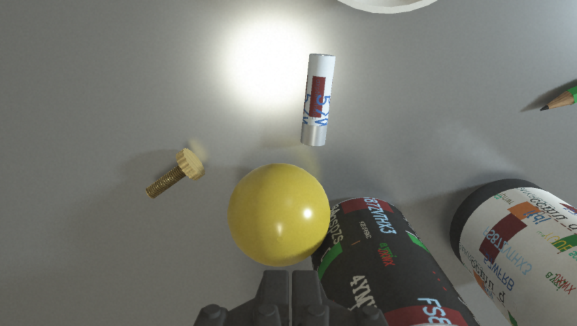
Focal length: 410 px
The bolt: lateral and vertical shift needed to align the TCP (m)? 0.058 metres to the left, 0.014 metres up
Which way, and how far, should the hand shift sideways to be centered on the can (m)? 0.042 metres to the right
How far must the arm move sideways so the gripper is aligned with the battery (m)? 0.015 metres to the right
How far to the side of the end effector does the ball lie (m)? 0.005 metres to the left
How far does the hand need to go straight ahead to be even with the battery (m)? 0.101 metres
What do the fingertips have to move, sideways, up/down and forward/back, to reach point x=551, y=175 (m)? 0.165 metres to the right, 0.001 metres up, 0.124 metres forward
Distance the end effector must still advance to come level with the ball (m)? 0.063 metres
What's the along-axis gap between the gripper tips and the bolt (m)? 0.095 metres
